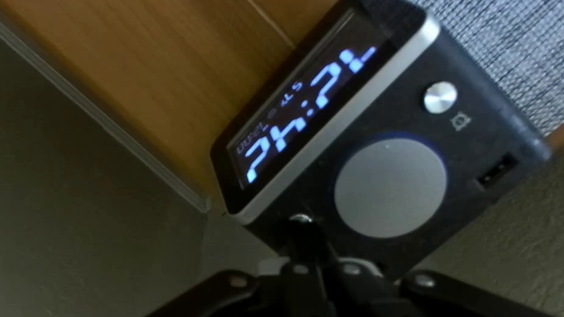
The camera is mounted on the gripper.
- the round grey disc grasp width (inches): 1.6
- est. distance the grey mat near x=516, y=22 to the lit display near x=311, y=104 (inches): 4.2
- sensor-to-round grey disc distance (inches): 6.3
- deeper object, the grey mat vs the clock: grey mat
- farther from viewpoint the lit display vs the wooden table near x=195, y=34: wooden table
